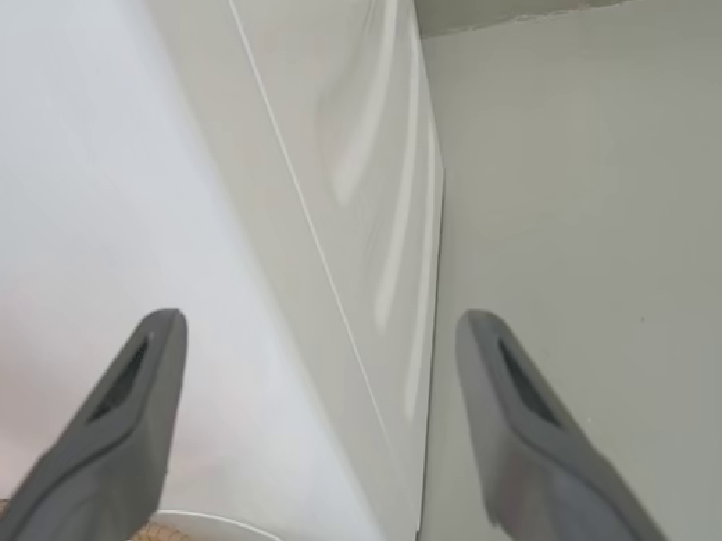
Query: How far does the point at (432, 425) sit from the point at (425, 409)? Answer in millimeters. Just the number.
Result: 16
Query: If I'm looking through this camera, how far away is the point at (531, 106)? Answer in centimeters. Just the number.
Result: 87.3
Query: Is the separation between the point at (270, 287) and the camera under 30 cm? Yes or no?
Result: yes
